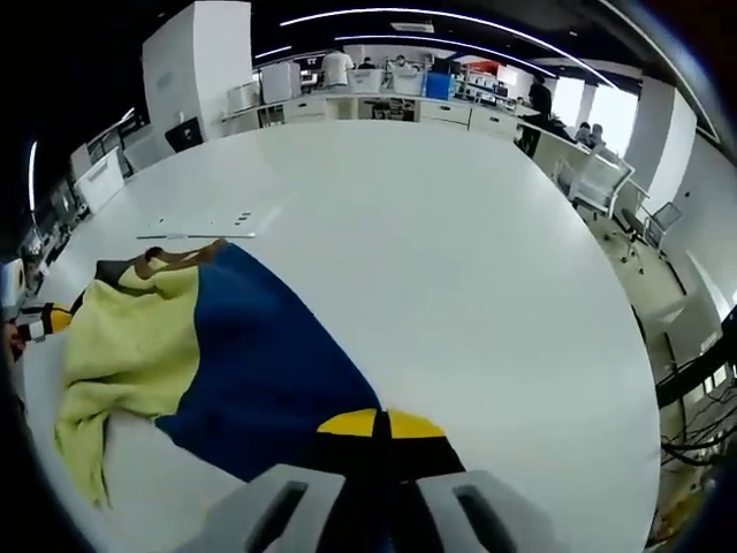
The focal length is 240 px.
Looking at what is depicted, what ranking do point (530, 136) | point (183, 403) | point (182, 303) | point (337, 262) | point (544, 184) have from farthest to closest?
point (530, 136)
point (544, 184)
point (337, 262)
point (182, 303)
point (183, 403)

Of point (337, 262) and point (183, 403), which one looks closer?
point (183, 403)

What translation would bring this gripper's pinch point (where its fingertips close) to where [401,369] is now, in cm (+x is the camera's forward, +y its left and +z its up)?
(2.0, -0.3, 1.0)

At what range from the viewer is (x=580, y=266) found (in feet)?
0.714

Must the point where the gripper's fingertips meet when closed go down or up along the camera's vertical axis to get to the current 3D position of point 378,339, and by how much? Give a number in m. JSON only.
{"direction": "up", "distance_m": 0.027}

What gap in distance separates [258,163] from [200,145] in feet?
2.081

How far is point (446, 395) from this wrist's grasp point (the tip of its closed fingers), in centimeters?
3.2

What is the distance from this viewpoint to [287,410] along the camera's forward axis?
0.376 ft

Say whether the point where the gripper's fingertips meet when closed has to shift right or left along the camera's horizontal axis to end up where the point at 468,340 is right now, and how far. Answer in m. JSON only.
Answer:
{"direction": "right", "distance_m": 0.052}

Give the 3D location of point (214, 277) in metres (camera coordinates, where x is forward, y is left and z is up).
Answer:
(0.159, 0.128, 0.016)

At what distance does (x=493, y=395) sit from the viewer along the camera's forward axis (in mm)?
135

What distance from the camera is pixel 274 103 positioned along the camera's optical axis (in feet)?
4.869

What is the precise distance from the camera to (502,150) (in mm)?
479

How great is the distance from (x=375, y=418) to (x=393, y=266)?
0.131 m

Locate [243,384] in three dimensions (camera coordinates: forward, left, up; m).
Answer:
(0.121, 0.079, -0.051)

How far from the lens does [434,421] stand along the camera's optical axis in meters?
0.126

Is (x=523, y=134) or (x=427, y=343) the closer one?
(x=427, y=343)

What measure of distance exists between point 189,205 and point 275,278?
30.4cm

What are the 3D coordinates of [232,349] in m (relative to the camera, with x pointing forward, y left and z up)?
(0.131, 0.092, -0.033)

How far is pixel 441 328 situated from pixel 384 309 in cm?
4.4

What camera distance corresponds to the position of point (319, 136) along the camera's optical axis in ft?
1.569

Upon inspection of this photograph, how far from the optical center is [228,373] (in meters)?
0.123

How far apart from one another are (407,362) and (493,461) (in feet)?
0.282

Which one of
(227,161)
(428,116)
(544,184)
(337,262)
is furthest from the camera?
(428,116)

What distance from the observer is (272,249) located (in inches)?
8.51

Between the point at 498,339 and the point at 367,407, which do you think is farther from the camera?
the point at 498,339

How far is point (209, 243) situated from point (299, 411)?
0.738 feet
